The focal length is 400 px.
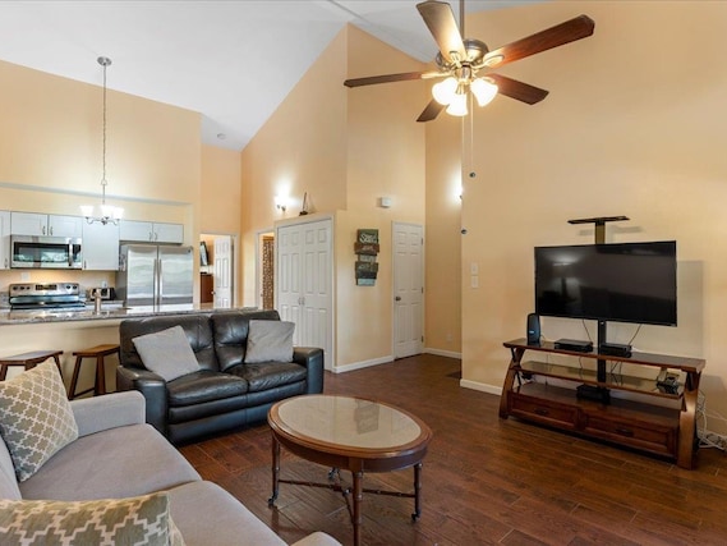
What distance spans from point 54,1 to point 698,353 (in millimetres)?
7189

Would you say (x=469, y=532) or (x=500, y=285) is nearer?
(x=469, y=532)

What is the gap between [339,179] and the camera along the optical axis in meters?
5.55

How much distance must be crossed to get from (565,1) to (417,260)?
3723mm

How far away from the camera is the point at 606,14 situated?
3435mm

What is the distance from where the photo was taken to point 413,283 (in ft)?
20.8

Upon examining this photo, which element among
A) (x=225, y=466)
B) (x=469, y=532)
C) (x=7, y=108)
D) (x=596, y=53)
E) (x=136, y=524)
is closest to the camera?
(x=136, y=524)

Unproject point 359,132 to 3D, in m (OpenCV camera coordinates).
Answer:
(-0.04, -1.94, 5.52)

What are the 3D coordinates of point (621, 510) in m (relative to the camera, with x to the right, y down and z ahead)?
(1.45, 1.33, 2.18)

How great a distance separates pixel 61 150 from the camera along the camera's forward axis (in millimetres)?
5618

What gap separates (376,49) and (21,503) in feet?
19.8

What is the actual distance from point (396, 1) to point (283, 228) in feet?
11.5

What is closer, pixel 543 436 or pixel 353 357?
pixel 543 436

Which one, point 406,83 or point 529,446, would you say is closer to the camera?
point 529,446

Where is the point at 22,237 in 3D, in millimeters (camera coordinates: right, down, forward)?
(-4479, -471, 5463)

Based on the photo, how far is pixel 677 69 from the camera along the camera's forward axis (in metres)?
3.10

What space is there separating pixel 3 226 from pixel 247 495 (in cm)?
531

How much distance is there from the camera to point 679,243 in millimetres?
3112

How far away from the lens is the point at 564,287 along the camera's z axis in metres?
3.45

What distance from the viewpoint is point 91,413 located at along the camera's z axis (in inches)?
87.9

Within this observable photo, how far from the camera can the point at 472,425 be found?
346 cm

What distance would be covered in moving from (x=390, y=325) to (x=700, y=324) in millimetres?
3749

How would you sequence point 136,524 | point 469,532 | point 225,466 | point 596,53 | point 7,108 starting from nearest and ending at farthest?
1. point 136,524
2. point 469,532
3. point 225,466
4. point 596,53
5. point 7,108
